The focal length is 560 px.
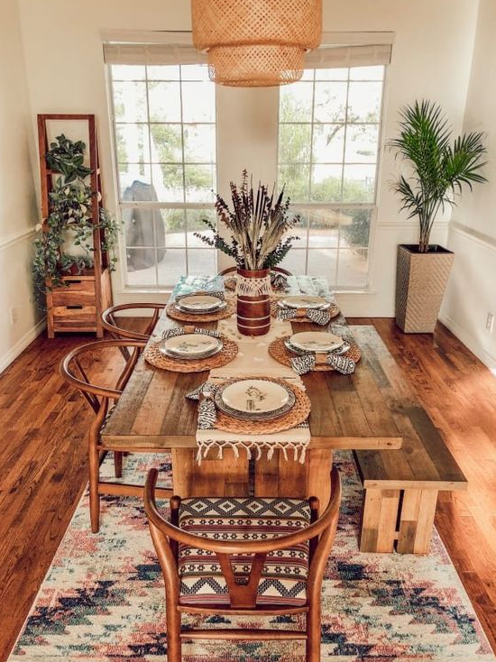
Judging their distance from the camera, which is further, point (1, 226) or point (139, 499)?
point (1, 226)

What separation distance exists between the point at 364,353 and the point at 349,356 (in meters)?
0.12

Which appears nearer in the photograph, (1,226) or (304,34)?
(304,34)

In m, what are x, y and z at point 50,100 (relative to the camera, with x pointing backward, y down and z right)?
(-4.49, -1.85, -1.59)

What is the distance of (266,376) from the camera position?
2.06 meters

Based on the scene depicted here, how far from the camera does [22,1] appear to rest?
14.0 ft

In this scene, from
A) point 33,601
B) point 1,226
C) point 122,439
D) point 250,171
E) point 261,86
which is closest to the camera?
point 122,439

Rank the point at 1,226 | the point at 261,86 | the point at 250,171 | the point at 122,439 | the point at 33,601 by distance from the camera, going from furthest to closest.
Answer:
1. the point at 250,171
2. the point at 1,226
3. the point at 261,86
4. the point at 33,601
5. the point at 122,439

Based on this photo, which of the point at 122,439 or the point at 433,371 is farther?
the point at 433,371

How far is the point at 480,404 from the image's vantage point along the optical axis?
11.6ft

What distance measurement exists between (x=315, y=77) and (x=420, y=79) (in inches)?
33.4

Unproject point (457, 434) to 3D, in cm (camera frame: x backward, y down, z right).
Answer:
(-319, 59, 119)

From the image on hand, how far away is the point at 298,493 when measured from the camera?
2.19m

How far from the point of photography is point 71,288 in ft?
14.8

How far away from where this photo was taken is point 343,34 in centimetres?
439

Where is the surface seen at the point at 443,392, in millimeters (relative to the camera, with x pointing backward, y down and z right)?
(-3684, 406, 1283)

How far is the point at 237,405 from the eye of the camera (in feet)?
5.94

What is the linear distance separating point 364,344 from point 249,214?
762 millimetres

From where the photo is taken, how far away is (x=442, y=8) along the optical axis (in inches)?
172

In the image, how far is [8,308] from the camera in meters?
4.10

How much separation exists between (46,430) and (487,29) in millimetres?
4208

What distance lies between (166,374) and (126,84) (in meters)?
3.36

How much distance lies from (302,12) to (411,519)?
1.97 meters
